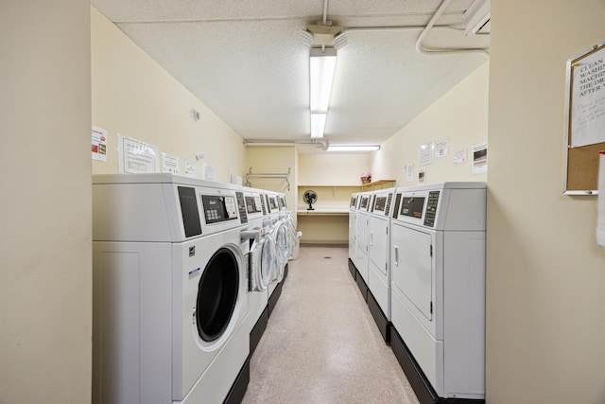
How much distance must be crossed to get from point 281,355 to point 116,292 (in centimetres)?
140

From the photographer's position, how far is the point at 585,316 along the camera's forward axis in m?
0.72

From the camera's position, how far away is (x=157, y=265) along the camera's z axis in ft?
2.87

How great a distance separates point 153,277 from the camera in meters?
0.88

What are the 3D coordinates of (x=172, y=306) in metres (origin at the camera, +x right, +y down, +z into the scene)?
(-0.50, 0.40, 0.87)

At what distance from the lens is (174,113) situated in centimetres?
230

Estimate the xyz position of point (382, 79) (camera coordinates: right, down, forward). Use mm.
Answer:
(823, -1256, 2307)

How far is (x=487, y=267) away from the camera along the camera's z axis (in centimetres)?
114

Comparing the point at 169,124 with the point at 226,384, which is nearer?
the point at 226,384

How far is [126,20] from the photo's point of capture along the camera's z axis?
1543 mm

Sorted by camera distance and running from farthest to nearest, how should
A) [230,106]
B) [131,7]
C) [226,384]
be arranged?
1. [230,106]
2. [131,7]
3. [226,384]

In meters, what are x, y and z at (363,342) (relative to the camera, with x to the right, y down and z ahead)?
(0.54, 1.23, 1.98)

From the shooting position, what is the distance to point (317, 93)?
2.47 m

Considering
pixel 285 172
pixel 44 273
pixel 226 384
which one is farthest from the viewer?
pixel 285 172

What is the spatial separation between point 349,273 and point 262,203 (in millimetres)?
2341

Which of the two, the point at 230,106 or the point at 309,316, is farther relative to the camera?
the point at 230,106

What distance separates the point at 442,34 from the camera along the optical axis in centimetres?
169

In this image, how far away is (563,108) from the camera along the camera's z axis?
2.55 ft

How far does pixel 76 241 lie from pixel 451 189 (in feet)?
5.09

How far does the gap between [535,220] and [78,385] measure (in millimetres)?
1668

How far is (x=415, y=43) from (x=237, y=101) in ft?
6.64

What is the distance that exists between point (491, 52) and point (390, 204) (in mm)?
1112

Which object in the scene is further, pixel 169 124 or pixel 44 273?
pixel 169 124
